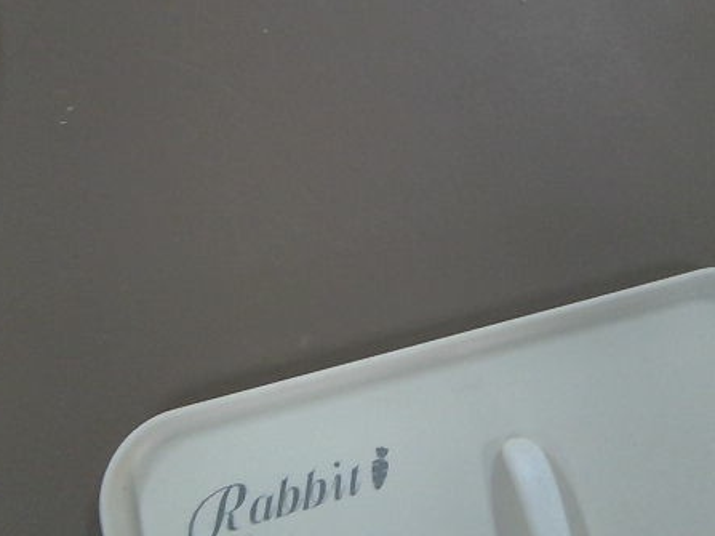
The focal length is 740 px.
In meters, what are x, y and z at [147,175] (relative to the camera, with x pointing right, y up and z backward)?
(-0.095, 0.042, -0.337)

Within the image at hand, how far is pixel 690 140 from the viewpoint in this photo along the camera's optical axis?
36.0 cm

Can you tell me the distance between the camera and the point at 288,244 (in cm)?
33.4

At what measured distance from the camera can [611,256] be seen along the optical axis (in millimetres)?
344

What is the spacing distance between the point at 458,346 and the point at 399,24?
16.0cm

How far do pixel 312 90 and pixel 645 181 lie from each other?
164 mm

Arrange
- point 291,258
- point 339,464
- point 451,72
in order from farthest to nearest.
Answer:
point 451,72
point 291,258
point 339,464

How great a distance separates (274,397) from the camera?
314 mm

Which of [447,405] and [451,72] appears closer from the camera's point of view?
[447,405]

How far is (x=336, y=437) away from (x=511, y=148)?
15.7cm

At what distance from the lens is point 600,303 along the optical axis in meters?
0.330

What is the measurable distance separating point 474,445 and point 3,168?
241mm

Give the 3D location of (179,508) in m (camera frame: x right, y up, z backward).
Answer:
(-0.073, -0.098, -0.304)

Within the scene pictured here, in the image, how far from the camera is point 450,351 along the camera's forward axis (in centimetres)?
32.3

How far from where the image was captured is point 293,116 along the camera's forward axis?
34.8 cm

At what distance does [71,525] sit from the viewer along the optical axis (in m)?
0.301

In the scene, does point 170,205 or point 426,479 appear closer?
point 426,479

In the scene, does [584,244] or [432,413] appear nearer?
[432,413]

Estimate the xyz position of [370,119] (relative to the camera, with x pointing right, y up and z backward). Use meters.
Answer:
(0.006, 0.070, -0.351)

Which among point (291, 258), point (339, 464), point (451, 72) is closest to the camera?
point (339, 464)

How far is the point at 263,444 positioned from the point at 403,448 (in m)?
0.059

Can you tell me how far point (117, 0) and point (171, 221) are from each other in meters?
0.114

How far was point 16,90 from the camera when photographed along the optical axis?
341 millimetres
